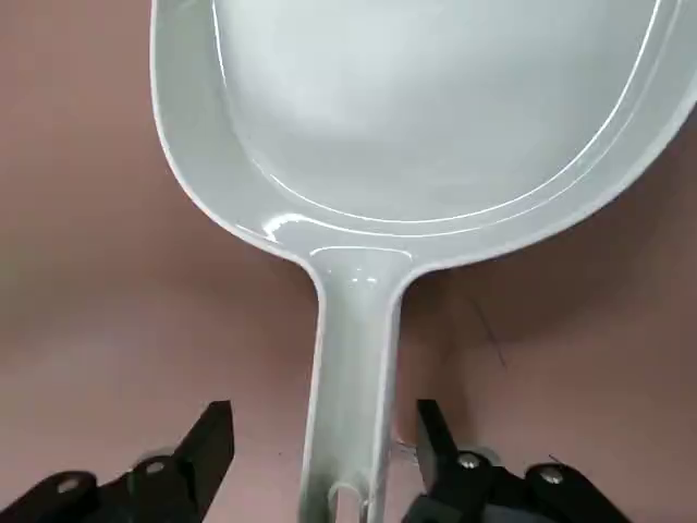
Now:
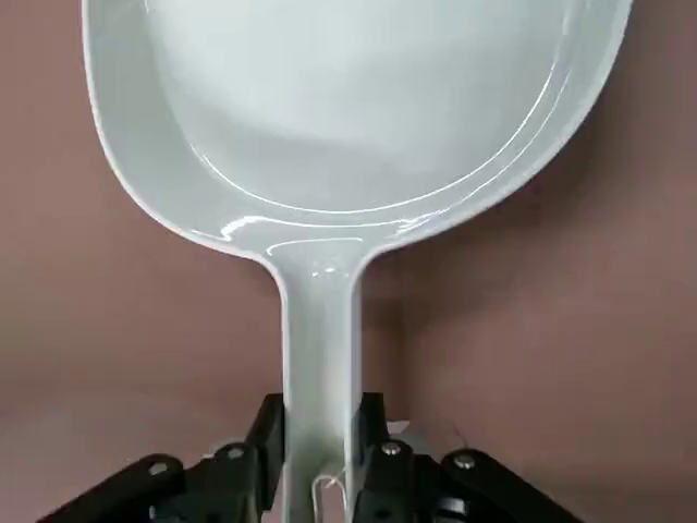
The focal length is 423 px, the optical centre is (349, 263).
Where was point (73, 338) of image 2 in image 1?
[91, 229]
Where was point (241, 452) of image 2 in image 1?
on the gripper
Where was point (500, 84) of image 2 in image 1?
out of view
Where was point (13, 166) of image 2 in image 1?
[39, 56]
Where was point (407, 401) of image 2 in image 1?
hidden
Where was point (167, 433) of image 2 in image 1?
[178, 322]
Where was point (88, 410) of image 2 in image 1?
[103, 304]
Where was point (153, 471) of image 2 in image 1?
on the gripper
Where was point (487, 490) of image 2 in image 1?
on the gripper
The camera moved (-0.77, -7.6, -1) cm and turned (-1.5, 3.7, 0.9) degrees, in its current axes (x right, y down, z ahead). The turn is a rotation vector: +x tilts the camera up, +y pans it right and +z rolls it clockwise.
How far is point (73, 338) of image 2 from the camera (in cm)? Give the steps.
Match in image 1: (91, 229)
Lens distortion: small
With the camera's turn undone = (91, 229) rotated by (1.5, -3.7, -0.9) degrees = (51, 221)
Disparity in y = 221 - 338 = -117 px
Pixels from centre = 221 - 263 = -42 px
Depth = (focal length · move down - pixels from centre · move ahead) / disparity = (423 · (-7.6) - (-42) · (-1)) / (-117) = (-3214.8 - 42) / (-117) = -3256.8 / (-117) = 27.8 cm
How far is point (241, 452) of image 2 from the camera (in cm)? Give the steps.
Match in image 1: it moves with the camera, so can't triangulate
Depth by eye ≈ 10.8 cm
